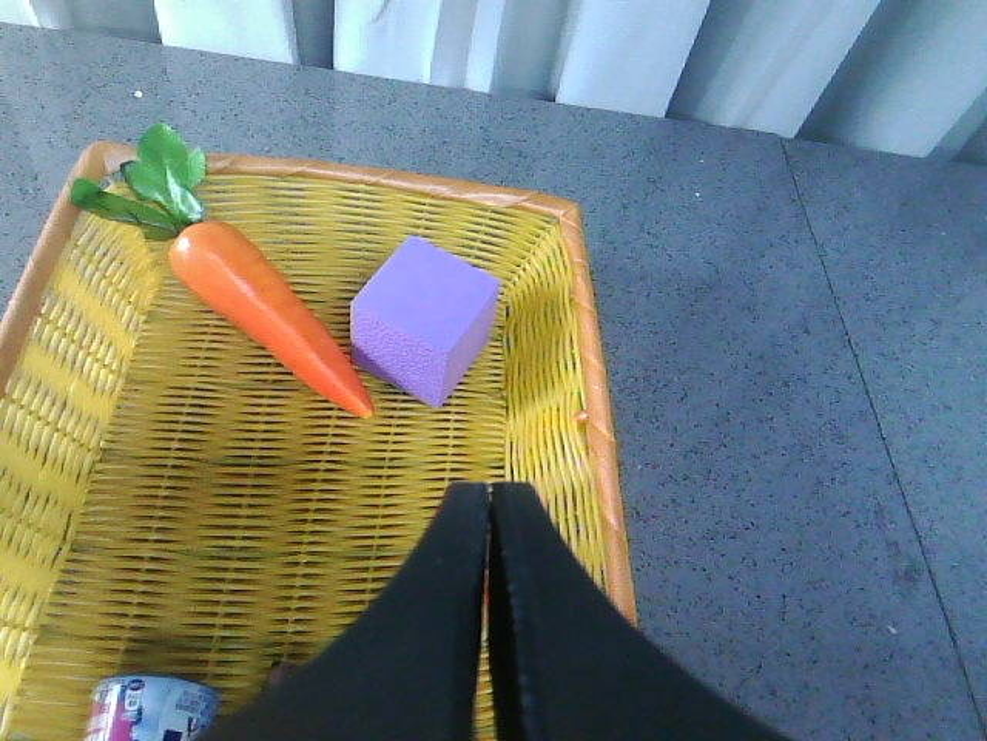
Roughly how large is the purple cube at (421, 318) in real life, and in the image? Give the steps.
Real size ≈ 7.9 cm
Edge pixels: (388, 380), (455, 257)
Size in pixels = √((455 − 388)² + (380 − 257)²) = 140 px
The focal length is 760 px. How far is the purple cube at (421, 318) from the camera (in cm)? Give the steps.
Distance from the camera = focal length × real size ÷ size in pixels = 760 × 7.9 ÷ 140 = 42.9 cm
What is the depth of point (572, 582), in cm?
8.2
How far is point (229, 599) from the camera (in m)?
0.358
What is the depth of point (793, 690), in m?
0.393
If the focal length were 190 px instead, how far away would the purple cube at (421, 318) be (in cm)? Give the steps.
Distance from the camera = focal length × real size ÷ size in pixels = 190 × 7.9 ÷ 140 = 10.7 cm
